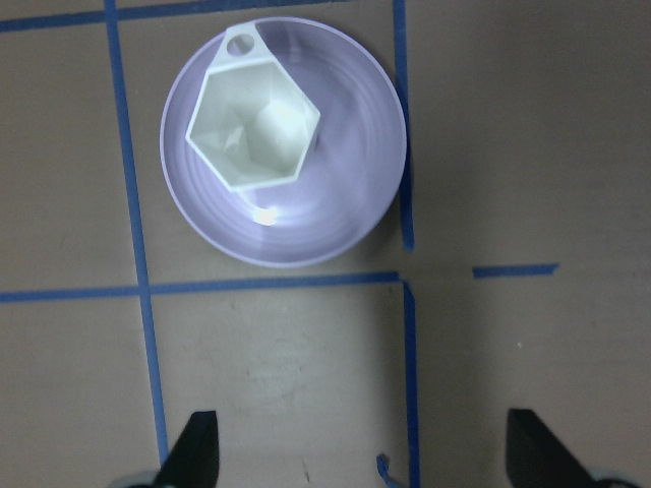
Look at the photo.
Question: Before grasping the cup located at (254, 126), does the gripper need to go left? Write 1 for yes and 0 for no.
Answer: 1

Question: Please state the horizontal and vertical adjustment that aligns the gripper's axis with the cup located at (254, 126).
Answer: Shift 7.6 cm left and 13.4 cm up.

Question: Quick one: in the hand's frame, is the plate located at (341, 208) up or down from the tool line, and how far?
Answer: Go 6.3 cm up.

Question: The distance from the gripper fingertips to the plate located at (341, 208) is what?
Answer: Around 26.4 cm, I'd say.

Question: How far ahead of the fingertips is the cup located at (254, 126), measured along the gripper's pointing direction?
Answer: 26.4 cm or so.

